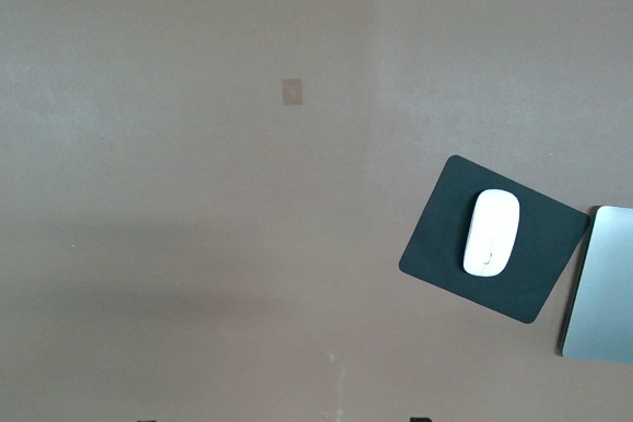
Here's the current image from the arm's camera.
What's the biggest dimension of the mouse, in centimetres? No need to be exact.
around 11 centimetres
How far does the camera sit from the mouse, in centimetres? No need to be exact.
around 54 centimetres
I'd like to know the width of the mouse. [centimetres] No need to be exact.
around 6 centimetres
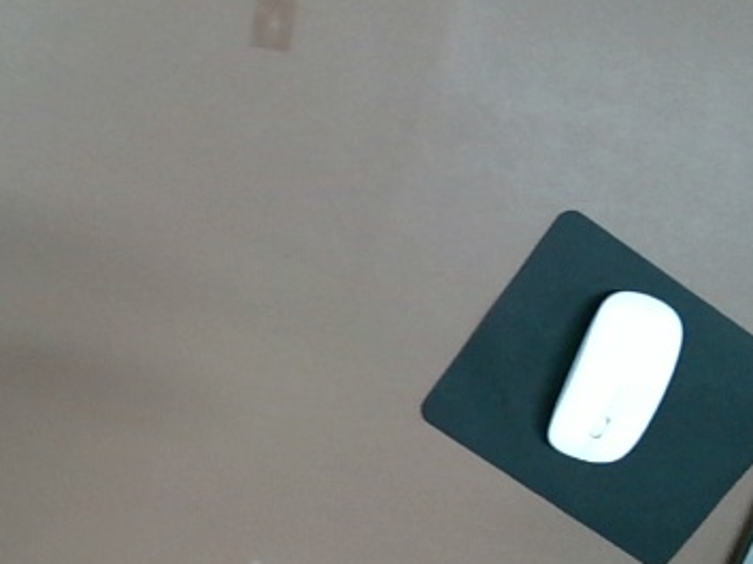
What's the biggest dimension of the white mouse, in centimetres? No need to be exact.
around 11 centimetres
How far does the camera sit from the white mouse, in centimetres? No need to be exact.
around 52 centimetres
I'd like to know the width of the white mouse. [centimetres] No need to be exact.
around 6 centimetres
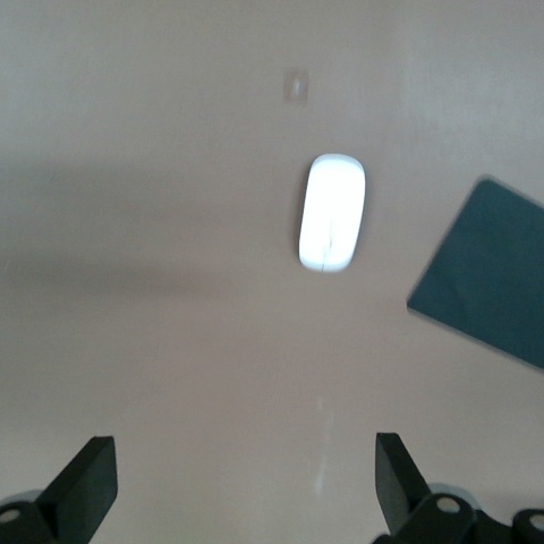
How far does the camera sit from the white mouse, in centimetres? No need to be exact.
around 43 centimetres
